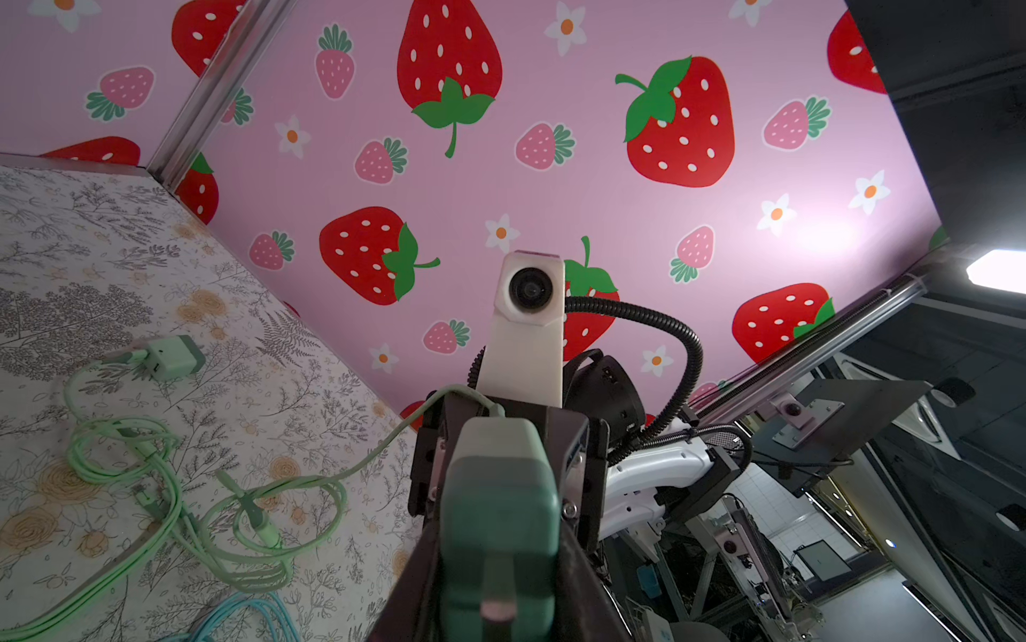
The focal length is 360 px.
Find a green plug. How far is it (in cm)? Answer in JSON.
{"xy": [176, 359], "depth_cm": 41.1}
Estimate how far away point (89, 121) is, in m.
0.50
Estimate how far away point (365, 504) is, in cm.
52.2
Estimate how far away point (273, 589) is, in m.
0.36
